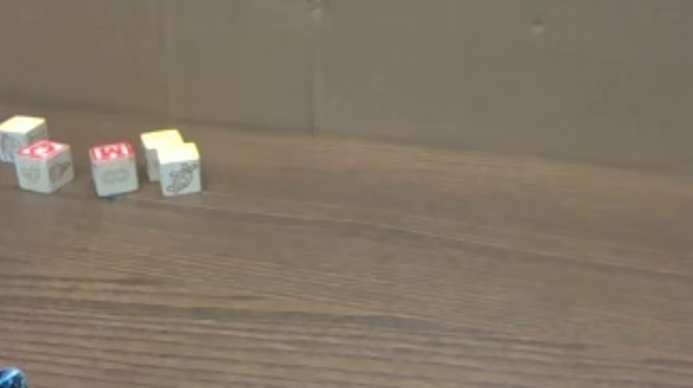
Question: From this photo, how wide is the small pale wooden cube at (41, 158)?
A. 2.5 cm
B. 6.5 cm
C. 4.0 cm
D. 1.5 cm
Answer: C

